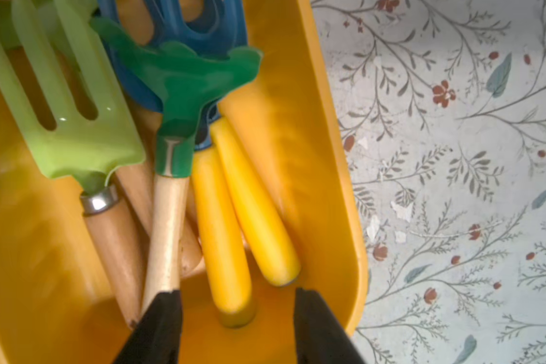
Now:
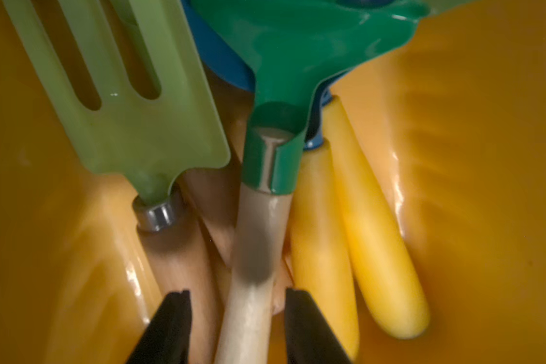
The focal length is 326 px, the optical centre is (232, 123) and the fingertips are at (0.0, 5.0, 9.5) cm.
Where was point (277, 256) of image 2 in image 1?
[180, 222]
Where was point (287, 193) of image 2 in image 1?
[184, 176]
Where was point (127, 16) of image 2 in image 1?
[74, 65]
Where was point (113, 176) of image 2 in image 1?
[63, 178]
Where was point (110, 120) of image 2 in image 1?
[61, 137]
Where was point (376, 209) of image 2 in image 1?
[255, 192]
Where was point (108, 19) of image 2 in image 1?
[61, 67]
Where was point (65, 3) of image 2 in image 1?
[31, 57]
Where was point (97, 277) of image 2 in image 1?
[52, 257]
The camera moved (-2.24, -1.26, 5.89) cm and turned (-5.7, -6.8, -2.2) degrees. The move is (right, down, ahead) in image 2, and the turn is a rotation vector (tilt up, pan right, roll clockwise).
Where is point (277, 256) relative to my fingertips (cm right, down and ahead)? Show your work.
Match in image 1: (180, 222)
Lens distortion: small
With the camera's turn undone = (180, 222) rotated by (5.7, 6.8, 2.2) degrees = (217, 185)
Shift in y = 185 − 256 = -71 px
Pixels from centre = 185 − 123 = 62 px
Depth = (focal length × move down − pixels from centre × move ahead) ÷ shift = (326 × (-1.26) − 62 × 5.89) ÷ (-71) = (-410.76 − 365.18) ÷ (-71) = -775.94 ÷ (-71) = 10.9 cm
Right of the camera ≈ 1.5 cm
Down from the camera ≈ 4.2 cm
Offset = (right, down, depth) − fingertips = (1.5, 4.2, 10.9) − (0.0, 5.0, 9.5) = (1.5, -0.8, 1.4) cm
Between the fingers? no
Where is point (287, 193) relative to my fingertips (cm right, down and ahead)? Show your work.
Match in image 1: (184, 176)
Lens distortion: small
With the camera's turn undone = (184, 176) rotated by (5.7, 6.8, 2.2) degrees = (222, 142)
Shift in x = 222 − 287 = -65 px
Pixels from centre = 222 − 232 = -10 px
Depth = (focal length × move right − pixels from centre × move ahead) ÷ shift = (326 × (-2.24) − (-10) × 5.89) ÷ (-65) = (-730.24 − (-58.9)) ÷ (-65) = -671.34 ÷ (-65) = 10.3 cm
Right of the camera = (x − centre x) × depth ÷ focal length = (287 − 232) × 10.3 ÷ 326 = 1.7 cm
Down from the camera = (y − centre y) × depth ÷ focal length = (193 − 123) × 10.3 ÷ 326 = 2.2 cm
Offset = (right, down, depth) − fingertips = (1.7, 2.2, 10.3) − (0.0, 5.0, 9.5) = (1.7, -2.8, 0.8) cm
Between the fingers? no
